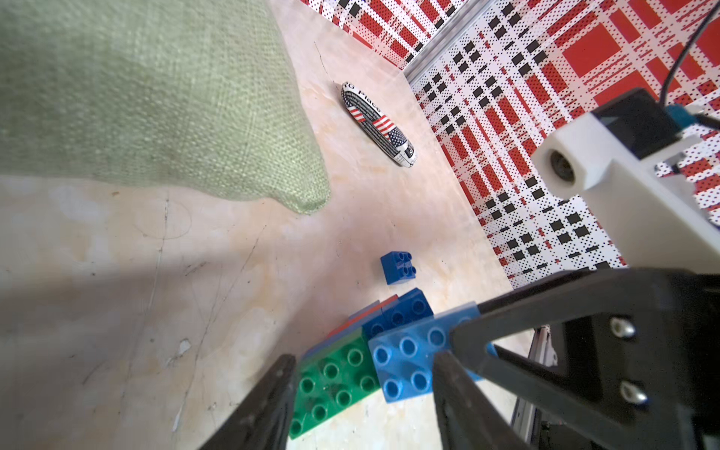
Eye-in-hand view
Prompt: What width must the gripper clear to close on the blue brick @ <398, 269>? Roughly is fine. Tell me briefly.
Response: Looks like 4 cm.

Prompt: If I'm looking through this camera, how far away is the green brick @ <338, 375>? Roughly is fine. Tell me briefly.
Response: Its depth is about 15 cm.

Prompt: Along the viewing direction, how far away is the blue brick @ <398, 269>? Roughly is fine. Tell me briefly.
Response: Somewhere near 28 cm.

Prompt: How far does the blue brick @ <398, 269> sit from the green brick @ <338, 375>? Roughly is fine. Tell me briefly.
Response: Best guess: 15 cm.

